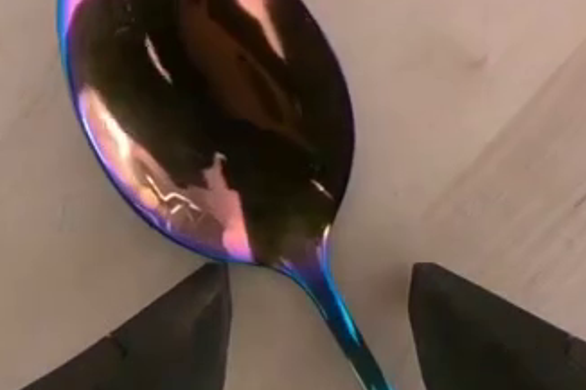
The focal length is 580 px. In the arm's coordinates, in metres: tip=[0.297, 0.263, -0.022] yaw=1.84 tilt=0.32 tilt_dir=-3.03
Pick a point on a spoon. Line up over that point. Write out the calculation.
Spoon: pixel (211, 94)
Going straight down, the gripper lands at: (328, 284)
Gap right in the picture ≈ -0.020 m
Gap up in the picture ≈ 0.033 m
Picture right, in the arm's axes = (cos(yaw), sin(yaw)) = (cos(1.84), sin(1.84)) = (-0.266, 0.964)
Picture up, in the arm's axes = (-sin(yaw), cos(yaw)) = (-0.964, -0.266)
Move = gap right * picture right + gap up * picture up = -0.020 * (-0.266, 0.964) + 0.033 * (-0.964, -0.266) = (-0.026, -0.028) m
New position = tip + move = (0.297, 0.263) + (-0.026, -0.028) = (0.271, 0.235) m
Distance to move = sqrt((-0.026)^2 + (-0.028)^2) = 0.038 m
Lined up to begin with (within 0.02 m)? 0.038 >= 0.02, so no
